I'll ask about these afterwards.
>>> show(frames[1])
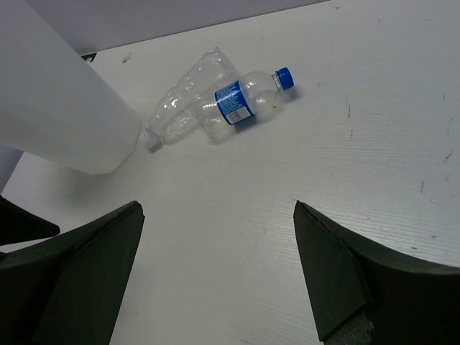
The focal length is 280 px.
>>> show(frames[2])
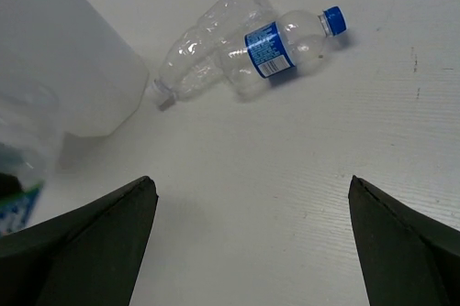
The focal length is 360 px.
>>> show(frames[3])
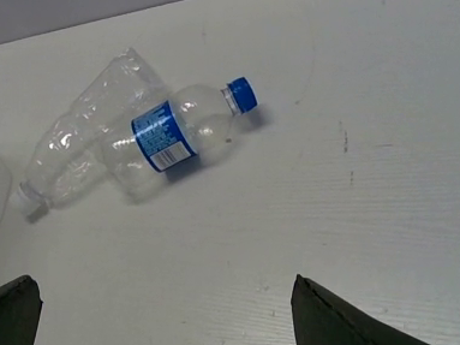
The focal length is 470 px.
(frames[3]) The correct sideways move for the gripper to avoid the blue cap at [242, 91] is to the left.
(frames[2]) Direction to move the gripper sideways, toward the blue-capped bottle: right.
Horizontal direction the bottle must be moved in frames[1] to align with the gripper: left.
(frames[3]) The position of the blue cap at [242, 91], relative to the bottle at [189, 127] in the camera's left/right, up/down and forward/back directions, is 48 millimetres to the right, 30 millimetres up and 10 millimetres back.
